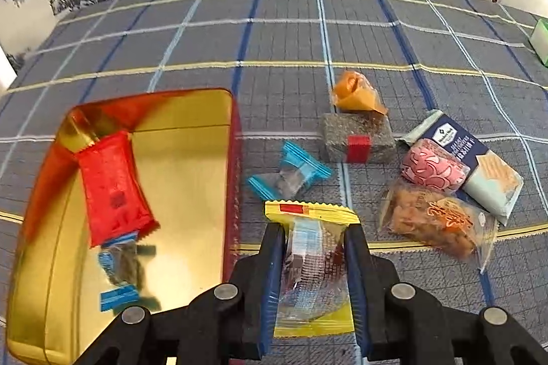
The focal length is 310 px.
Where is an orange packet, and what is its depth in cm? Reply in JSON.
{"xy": [355, 92], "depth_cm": 26.2}
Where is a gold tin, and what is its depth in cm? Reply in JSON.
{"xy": [197, 135], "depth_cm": 27.8}
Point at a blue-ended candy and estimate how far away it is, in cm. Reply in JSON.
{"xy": [122, 270], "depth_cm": 17.8}
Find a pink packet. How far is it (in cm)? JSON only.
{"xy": [433, 167], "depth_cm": 23.4}
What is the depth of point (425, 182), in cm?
24.2
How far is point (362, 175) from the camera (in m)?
0.262
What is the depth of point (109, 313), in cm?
17.4
